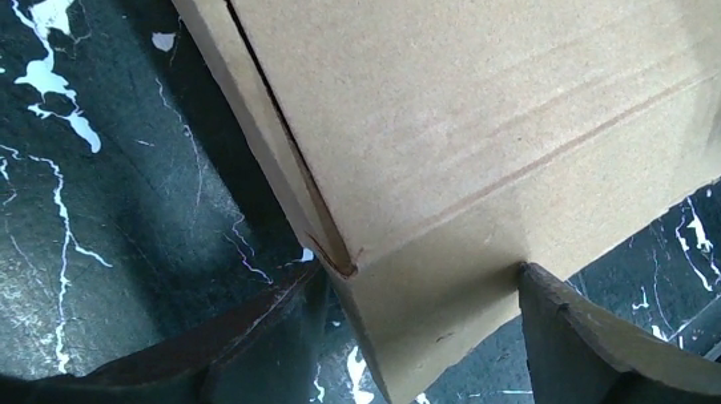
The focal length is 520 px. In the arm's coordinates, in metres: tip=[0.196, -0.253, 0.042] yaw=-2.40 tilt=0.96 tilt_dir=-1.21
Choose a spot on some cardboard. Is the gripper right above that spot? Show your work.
Cardboard: pixel (476, 79)
Going straight down, the gripper lands at: (420, 274)
Error right in the picture ≈ 0.002 m
Error up in the picture ≈ 0.051 m
Picture right, in the arm's axes = (cos(yaw), sin(yaw)) = (cos(-2.40), sin(-2.40)) = (-0.737, -0.675)
Picture up, in the arm's axes = (-sin(yaw), cos(yaw)) = (0.675, -0.737)
Move = error right × picture right + error up × picture up = 0.002 × (-0.737, -0.675) + 0.051 × (0.675, -0.737) = (0.033, -0.039) m
New position = tip + move = (0.196, -0.253) + (0.033, -0.039) = (0.229, -0.292) m
Length of the move = √(0.033² + (-0.039)²) = 0.051 m
Lined up (within 0.02 m)? 0.051 ≥ 0.02, so no
